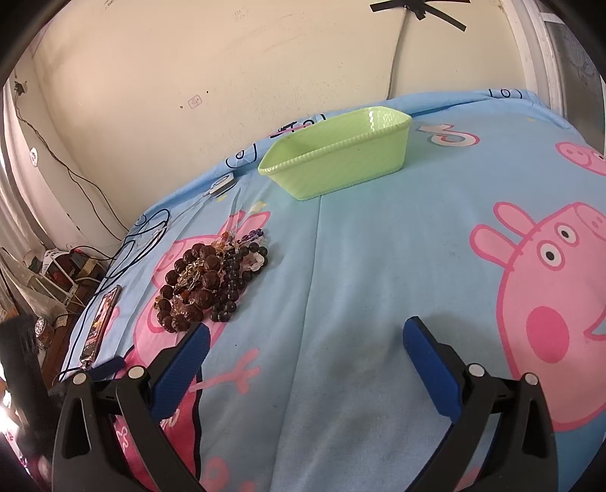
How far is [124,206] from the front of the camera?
0.611 m

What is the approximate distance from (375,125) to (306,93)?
18.2 centimetres

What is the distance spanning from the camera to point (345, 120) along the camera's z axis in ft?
1.027

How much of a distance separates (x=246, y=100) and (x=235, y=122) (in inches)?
2.26

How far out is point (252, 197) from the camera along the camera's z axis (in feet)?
1.106

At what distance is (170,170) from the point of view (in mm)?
519

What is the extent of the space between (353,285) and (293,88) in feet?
1.381

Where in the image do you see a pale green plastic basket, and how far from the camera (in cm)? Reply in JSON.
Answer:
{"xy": [336, 166], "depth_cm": 21.6}

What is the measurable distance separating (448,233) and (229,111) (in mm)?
481

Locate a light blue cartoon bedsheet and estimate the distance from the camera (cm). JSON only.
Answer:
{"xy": [378, 265], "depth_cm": 15.0}

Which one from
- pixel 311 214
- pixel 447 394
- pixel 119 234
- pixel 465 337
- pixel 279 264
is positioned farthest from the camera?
pixel 119 234

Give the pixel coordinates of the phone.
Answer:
[100, 322]

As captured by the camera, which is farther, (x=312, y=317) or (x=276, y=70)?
(x=276, y=70)

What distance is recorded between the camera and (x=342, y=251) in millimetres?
174

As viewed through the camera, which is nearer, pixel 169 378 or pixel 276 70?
pixel 169 378

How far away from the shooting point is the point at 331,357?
0.394ft

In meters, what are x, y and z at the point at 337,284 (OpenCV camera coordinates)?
(0.022, 0.017, 0.155)

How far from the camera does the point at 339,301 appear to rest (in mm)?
144

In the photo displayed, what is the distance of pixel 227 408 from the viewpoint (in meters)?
0.118

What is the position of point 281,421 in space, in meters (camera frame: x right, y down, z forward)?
(-0.013, 0.088, 0.103)
